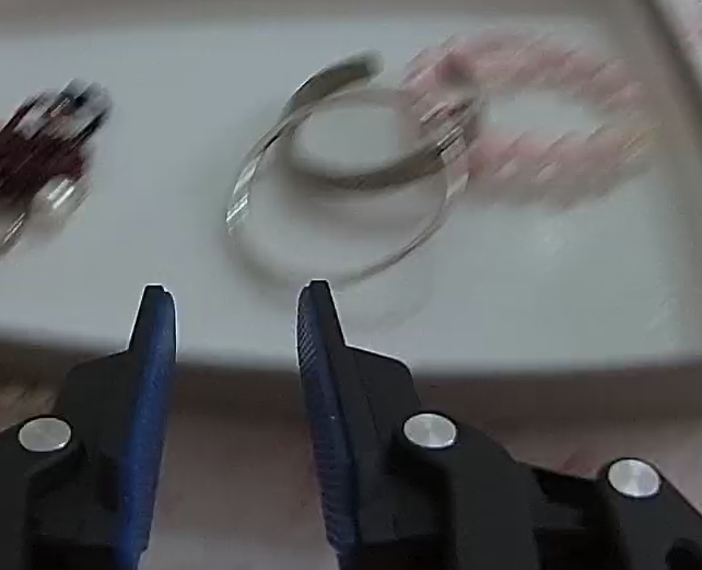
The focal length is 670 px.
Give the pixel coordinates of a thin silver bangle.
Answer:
(327, 235)

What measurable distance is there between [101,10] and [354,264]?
0.193 metres

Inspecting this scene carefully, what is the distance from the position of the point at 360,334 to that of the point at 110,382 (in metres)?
0.100

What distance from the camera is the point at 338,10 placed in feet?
0.886

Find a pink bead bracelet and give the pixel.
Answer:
(557, 126)

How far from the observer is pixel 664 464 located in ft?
0.503

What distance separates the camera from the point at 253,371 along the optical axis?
0.459ft

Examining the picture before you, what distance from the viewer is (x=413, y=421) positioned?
80 mm

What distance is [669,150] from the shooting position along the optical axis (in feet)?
0.672

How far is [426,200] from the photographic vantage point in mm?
207

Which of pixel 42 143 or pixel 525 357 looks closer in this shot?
pixel 525 357

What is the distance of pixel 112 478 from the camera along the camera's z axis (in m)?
0.073

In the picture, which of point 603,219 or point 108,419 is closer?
point 108,419

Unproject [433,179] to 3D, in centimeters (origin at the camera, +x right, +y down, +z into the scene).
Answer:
(2.6, -3.2, 21.1)

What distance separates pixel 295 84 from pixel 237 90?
0.022 m

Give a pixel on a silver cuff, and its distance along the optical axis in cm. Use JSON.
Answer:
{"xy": [360, 148], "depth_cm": 22.2}

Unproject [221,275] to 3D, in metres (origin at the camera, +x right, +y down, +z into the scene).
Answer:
(-0.038, -0.003, 0.196)

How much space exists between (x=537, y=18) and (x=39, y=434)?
25.2 cm

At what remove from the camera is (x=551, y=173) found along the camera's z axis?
208mm

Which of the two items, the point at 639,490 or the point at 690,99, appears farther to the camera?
the point at 690,99
